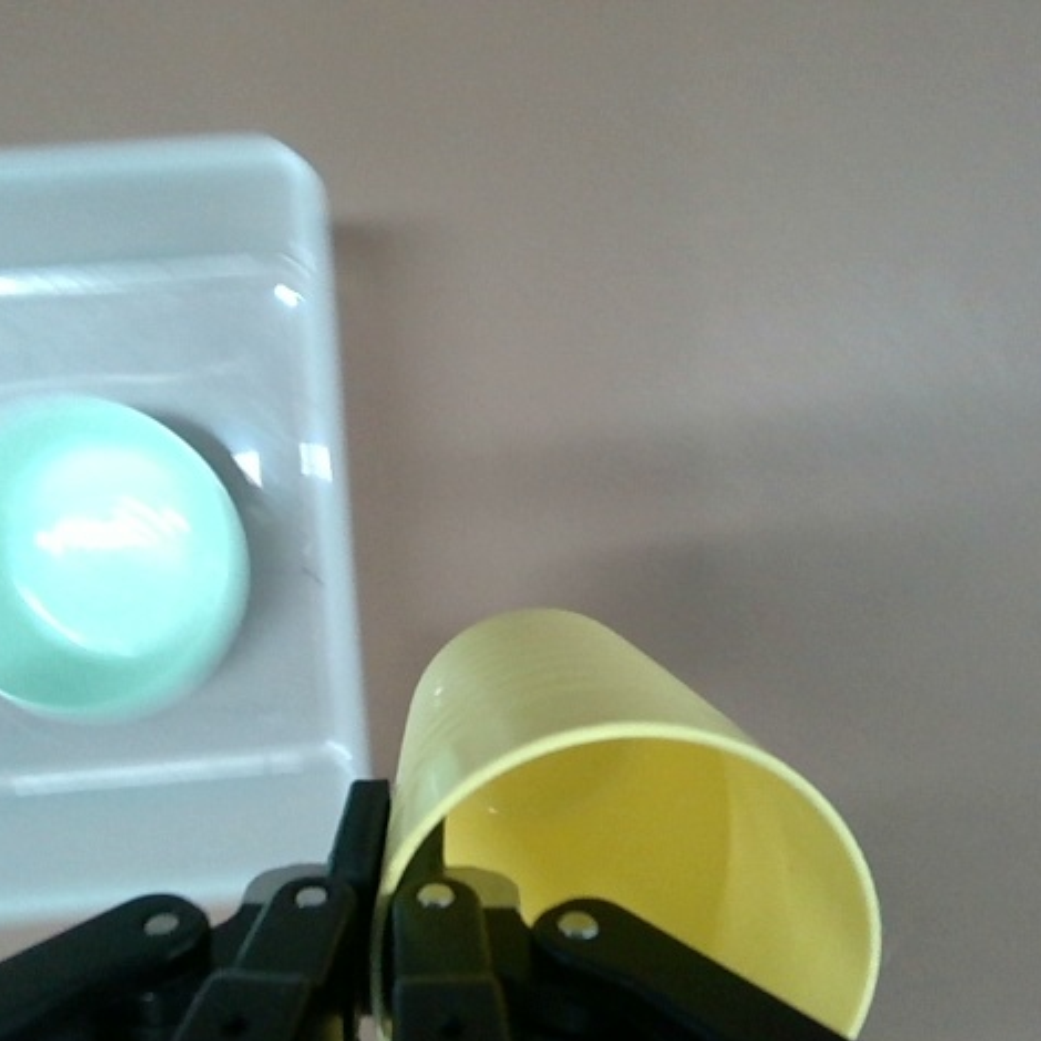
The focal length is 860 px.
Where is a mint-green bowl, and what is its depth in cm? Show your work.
Pixel: (89, 557)
Edges: (3, 693), (175, 435)
Apparent span = √((175 − 3)² + (693 − 435)²) = 310 px
Real span ≈ 12.2 cm
Depth = focal length × real span ÷ apparent span = 860 × 12.2 ÷ 310 = 33.8 cm
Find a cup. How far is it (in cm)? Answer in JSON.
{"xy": [638, 822], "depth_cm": 19.8}
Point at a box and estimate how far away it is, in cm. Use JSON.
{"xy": [315, 333], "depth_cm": 35.2}
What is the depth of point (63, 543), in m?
0.358
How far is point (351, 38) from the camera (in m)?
0.354
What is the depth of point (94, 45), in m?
0.347
